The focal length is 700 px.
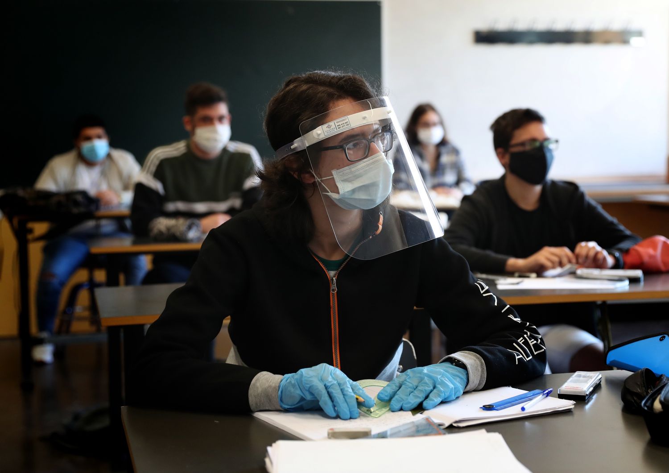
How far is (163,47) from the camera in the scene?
5402mm

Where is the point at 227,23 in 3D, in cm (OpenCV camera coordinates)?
(-84, -167, 550)

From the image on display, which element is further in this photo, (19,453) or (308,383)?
(19,453)

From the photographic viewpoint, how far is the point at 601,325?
7.20 ft

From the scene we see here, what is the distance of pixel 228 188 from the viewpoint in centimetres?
371

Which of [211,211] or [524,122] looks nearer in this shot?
[524,122]

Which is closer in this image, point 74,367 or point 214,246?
point 214,246

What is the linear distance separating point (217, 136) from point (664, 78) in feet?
14.5

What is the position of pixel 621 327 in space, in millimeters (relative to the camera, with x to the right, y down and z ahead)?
(1829, 581, 4461)

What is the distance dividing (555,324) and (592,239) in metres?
0.41

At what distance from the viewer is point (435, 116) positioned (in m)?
5.19

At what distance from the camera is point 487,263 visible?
236 centimetres

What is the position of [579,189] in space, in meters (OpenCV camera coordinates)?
(0.91, -0.17, 2.61)

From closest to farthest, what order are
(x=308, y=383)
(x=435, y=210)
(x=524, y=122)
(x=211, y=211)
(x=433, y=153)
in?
(x=308, y=383), (x=435, y=210), (x=524, y=122), (x=211, y=211), (x=433, y=153)

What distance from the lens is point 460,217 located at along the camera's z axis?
2.60 meters

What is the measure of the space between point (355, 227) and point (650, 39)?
227 inches

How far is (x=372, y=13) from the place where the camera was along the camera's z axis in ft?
18.7

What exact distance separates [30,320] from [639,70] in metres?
5.29

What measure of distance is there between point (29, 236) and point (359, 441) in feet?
14.2

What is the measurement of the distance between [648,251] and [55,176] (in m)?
3.90

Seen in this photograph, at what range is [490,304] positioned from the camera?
1383 millimetres

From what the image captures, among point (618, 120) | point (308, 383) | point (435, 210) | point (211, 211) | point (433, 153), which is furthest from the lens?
point (618, 120)

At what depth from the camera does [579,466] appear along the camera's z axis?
840 millimetres
